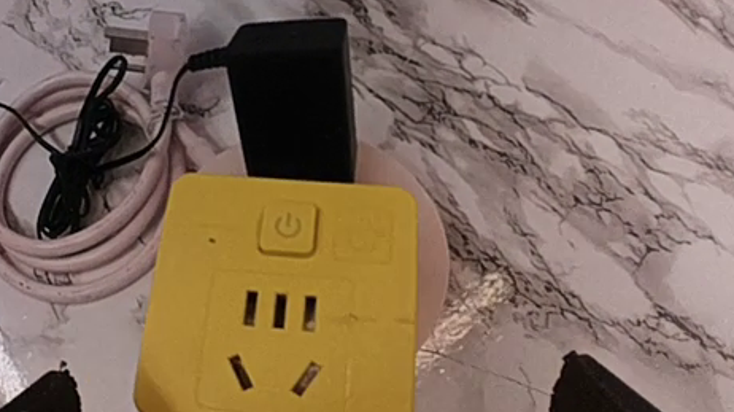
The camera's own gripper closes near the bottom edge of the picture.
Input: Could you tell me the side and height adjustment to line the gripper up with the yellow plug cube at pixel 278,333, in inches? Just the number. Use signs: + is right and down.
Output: (-0.3, -0.1)
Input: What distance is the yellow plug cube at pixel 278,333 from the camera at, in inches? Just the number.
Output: 4.3
